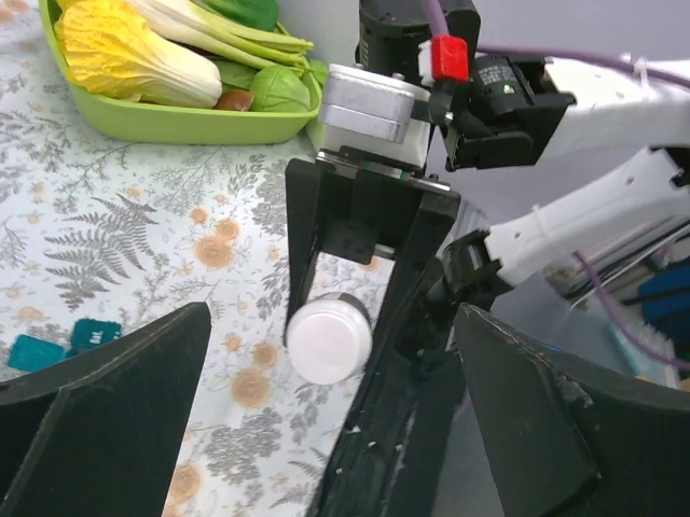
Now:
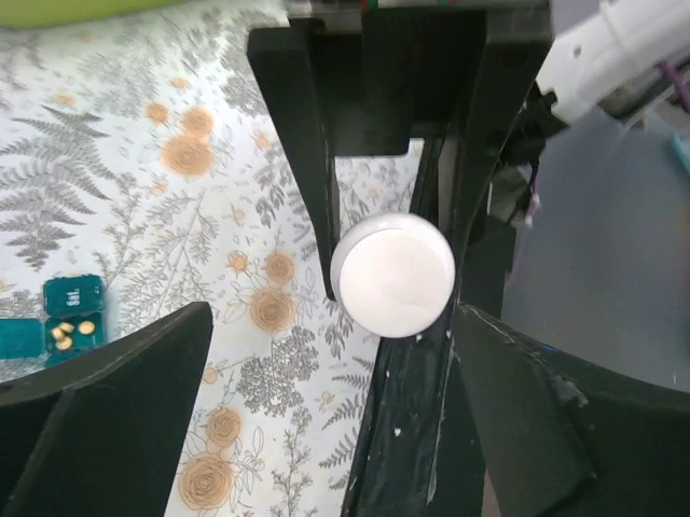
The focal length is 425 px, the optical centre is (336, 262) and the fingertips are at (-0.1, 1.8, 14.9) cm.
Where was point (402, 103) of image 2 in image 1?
[372, 229]
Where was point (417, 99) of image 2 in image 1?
[381, 230]
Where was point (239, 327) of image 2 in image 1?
[219, 397]
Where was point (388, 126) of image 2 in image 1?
[361, 241]
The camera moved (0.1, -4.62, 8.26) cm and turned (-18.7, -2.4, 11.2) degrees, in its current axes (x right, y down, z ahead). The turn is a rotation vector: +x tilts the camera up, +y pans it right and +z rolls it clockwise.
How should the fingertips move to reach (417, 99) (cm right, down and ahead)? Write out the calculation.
Match in image 1: (381, 230)
Lens distortion: too large to triangulate
Depth ≈ 17.9 cm
Right of the camera = (x - centre x) * depth / focal length = (417 - 336) * 17.9 / 425 = 3.4 cm
Down from the camera = (y - centre y) * depth / focal length = (99 - 262) * 17.9 / 425 = -6.9 cm
Offset = (right, down, depth) - fingertips = (3.4, -6.9, 17.9) - (-0.1, 1.8, 14.9) = (3.5, -8.7, 3.0) cm
Between the fingers? no
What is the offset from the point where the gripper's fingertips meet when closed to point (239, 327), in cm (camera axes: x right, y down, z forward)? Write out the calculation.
Match in image 1: (219, 397)
Lens distortion: small
Without the rotation = (219, 397) rotated by (18.7, 2.4, -11.2) degrees = (257, 271)
Parallax in y = 271 - 327 = -56 px
Pixels from centre = 271 - 262 = 9 px
Depth = (focal length * move down - pixels from centre * move ahead) / parallax = (425 * (-4.62) - 9 * 8.26) / (-56) = (-1963.5 - 74.34) / (-56) = -2037.84 / (-56) = 36.4 cm
Right of the camera = (x - centre x) * depth / focal length = (239 - 336) * 36.4 / 425 = -8.3 cm
Down from the camera = (y - centre y) * depth / focal length = (327 - 262) * 36.4 / 425 = 5.6 cm
Offset = (right, down, depth) - fingertips = (-8.3, 5.6, 36.4) - (-0.1, 1.8, 14.9) = (-8.2, 3.8, 21.5) cm
Between the fingers? no
